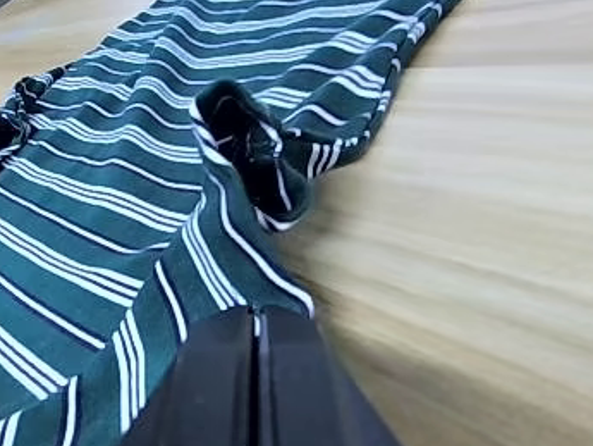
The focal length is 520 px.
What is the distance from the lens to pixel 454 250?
13.7cm

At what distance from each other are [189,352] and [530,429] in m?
0.067

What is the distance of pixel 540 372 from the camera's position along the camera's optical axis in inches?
4.15

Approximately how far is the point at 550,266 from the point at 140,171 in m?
0.167

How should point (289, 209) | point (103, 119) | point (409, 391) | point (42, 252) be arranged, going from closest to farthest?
point (409, 391) → point (289, 209) → point (42, 252) → point (103, 119)

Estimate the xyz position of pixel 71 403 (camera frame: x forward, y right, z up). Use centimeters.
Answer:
(13.4, -6.1, -4.9)

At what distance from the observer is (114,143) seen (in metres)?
0.258

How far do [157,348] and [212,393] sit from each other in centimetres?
6.9

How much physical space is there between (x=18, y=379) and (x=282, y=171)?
0.369 ft

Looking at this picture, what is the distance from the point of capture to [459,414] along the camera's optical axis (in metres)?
0.106

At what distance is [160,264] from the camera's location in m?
0.149

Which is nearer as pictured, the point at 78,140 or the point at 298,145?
the point at 298,145

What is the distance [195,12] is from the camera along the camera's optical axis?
349 millimetres

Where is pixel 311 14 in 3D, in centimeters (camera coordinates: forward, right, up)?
(27.4, 0.7, 10.3)

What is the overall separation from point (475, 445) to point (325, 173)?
0.104 m

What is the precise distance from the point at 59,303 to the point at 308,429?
0.494ft

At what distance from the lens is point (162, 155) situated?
230mm

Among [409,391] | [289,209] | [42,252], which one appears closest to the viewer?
[409,391]

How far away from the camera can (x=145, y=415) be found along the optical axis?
6.7 cm

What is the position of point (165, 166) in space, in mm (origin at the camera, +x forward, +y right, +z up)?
(223, -56, 24)

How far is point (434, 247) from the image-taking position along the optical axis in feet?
0.463

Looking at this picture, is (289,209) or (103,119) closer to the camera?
(289,209)

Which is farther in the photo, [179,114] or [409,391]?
[179,114]
